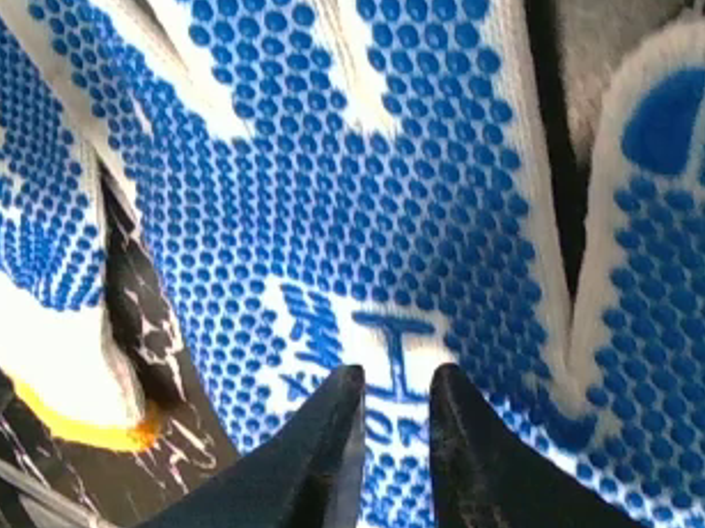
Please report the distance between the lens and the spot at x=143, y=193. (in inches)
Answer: about 7.1 inches
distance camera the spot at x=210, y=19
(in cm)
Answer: about 13.0 centimeters
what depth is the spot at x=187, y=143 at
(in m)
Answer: about 0.155 meters
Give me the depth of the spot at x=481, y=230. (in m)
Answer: about 0.129 meters
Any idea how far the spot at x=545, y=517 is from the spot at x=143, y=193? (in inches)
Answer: about 4.8 inches
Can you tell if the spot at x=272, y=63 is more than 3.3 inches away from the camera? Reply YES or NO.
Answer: YES
